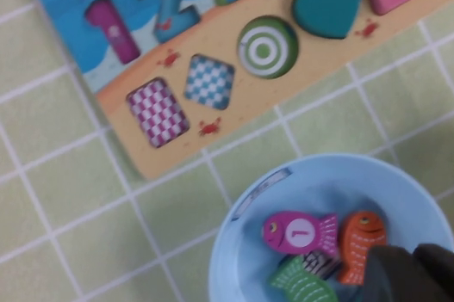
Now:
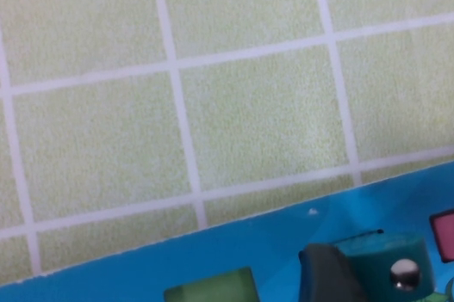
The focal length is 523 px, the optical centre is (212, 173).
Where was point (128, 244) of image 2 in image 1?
out of view
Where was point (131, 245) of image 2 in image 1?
out of view
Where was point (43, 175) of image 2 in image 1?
out of view
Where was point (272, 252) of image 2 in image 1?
out of view
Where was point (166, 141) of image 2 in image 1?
out of view
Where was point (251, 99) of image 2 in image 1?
out of view
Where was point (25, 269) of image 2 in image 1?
out of view
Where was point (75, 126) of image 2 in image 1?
out of view
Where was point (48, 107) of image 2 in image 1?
out of view
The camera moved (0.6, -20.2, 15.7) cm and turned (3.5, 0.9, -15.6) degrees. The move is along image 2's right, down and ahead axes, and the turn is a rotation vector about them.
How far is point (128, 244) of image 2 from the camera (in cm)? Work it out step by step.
Same point in image 1: out of view, so can't triangulate
Depth ≈ 15.3 cm
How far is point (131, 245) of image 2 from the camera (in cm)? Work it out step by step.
Same point in image 1: out of view, so can't triangulate
Depth ≈ 15.3 cm
